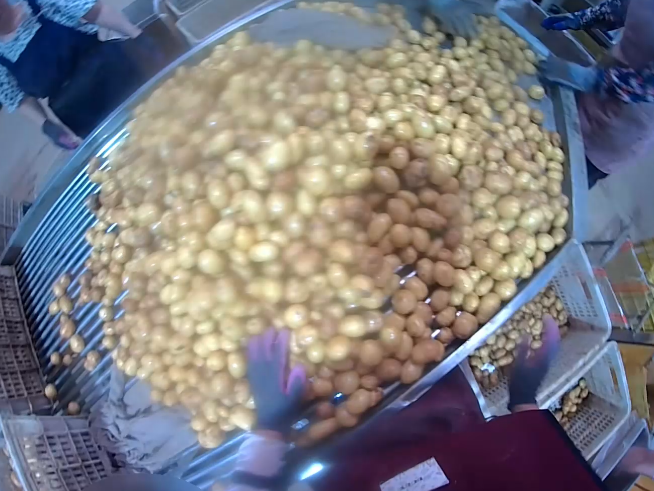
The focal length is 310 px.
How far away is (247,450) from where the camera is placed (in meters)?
0.384

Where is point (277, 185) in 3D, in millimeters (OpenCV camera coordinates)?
(-76, -92, 462)

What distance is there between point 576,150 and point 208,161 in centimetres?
75.7

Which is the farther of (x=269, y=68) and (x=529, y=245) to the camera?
(x=269, y=68)

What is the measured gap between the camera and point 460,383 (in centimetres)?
50.2

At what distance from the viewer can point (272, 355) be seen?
1.508ft

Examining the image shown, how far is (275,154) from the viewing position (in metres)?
0.451

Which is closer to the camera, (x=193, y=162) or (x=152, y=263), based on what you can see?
(x=193, y=162)

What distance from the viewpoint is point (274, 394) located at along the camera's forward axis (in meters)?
0.441

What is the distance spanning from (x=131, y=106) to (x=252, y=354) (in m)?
0.688

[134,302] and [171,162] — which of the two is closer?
[171,162]

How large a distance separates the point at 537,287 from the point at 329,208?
400 millimetres

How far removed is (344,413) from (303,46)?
29.81 inches

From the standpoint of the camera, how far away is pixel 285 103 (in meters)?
0.539

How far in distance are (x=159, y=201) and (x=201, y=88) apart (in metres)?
0.237

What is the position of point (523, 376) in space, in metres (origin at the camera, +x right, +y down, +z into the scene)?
(0.327, 0.214, 0.402)

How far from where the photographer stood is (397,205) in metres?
0.509

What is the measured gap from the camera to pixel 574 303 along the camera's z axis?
2.516 ft

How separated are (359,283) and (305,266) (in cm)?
8.6

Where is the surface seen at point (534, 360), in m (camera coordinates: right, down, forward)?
(0.344, 0.187, 0.400)

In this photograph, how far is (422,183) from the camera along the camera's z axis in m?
0.516
